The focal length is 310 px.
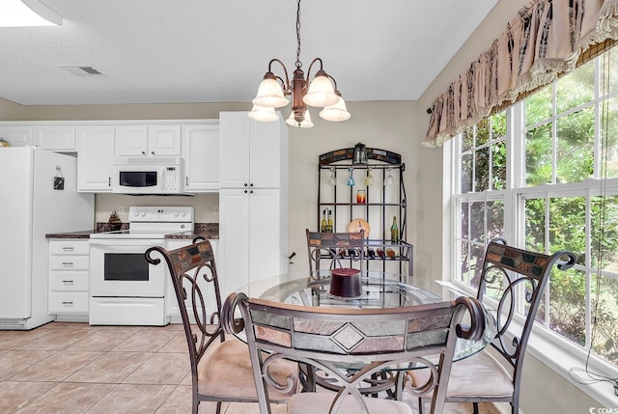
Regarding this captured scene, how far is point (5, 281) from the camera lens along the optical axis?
10.2 ft

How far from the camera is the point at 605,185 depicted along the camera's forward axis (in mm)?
1299

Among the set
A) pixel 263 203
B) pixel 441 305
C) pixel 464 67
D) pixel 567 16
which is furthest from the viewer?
pixel 263 203

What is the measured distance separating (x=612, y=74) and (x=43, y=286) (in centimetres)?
470

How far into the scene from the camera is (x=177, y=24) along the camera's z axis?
2260mm

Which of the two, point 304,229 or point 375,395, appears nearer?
point 375,395

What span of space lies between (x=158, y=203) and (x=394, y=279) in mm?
3091

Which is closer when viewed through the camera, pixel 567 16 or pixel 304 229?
pixel 567 16

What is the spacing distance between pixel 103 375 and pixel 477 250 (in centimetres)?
301

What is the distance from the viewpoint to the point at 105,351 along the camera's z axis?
8.93 feet

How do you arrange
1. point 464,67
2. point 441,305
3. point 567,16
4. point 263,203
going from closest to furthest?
point 441,305, point 567,16, point 464,67, point 263,203

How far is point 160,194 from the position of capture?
3676mm

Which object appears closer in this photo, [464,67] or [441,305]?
[441,305]

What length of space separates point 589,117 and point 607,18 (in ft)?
1.72

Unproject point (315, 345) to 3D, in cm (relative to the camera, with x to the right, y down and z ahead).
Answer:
(2, 34, 76)

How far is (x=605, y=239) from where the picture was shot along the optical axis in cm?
133

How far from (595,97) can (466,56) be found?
1.22 m

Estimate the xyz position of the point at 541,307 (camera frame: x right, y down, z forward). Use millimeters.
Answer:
(1295, 560, 1745)

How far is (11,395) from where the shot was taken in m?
2.11

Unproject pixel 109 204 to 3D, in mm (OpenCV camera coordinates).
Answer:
(-2536, -37, 3980)

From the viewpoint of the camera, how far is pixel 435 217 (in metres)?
3.10

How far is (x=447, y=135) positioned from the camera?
101 inches

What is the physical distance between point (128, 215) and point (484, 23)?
4.09m
